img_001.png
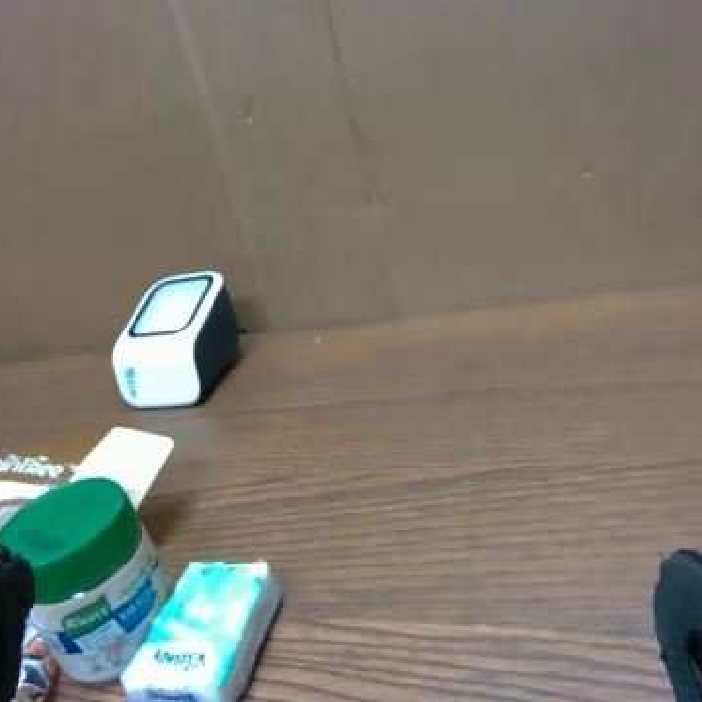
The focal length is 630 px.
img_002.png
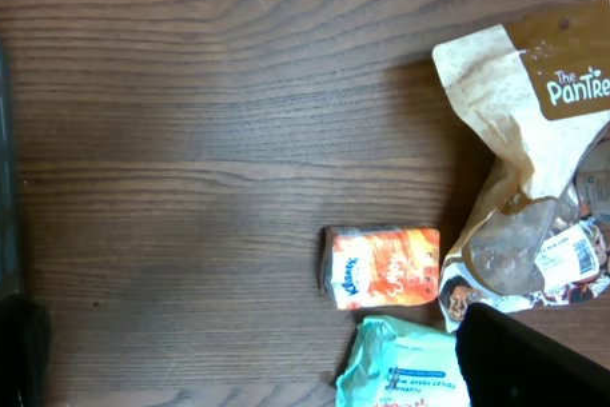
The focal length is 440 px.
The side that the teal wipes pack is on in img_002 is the right.
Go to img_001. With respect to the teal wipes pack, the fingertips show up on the right side of the frame.
